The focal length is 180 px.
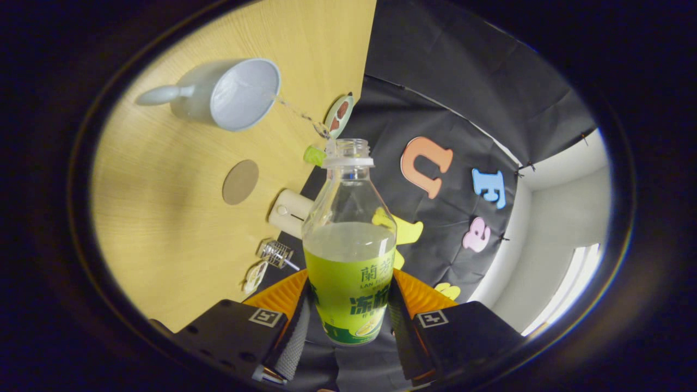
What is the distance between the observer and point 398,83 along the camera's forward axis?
0.784 meters

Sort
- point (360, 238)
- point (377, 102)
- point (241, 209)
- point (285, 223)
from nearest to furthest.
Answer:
point (360, 238)
point (241, 209)
point (285, 223)
point (377, 102)

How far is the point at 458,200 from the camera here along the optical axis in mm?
844

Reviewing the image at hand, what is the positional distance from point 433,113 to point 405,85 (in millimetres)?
255

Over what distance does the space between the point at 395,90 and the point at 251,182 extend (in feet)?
3.053

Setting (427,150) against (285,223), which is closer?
(285,223)

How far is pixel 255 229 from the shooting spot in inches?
21.39

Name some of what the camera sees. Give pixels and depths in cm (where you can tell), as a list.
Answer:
- round brown coaster (240, 181): 34.7 cm
- wooden table (163, 217)
- small patterned dish (340, 114): 64.1 cm
- pale grey cup (239, 92)
- clear plastic bottle (348, 239)

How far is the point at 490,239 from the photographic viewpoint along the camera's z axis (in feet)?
2.829

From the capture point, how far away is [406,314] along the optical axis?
0.074 m

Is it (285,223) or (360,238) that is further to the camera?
(285,223)

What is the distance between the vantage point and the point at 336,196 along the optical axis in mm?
107

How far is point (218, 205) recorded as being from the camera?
0.297 metres

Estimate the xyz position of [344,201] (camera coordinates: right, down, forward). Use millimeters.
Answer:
(-5, 1, 105)

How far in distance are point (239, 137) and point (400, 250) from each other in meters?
0.814

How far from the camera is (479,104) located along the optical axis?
66.7 cm

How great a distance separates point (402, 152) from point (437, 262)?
27.00 inches

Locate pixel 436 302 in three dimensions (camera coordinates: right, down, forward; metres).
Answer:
(0.051, 0.072, 0.080)
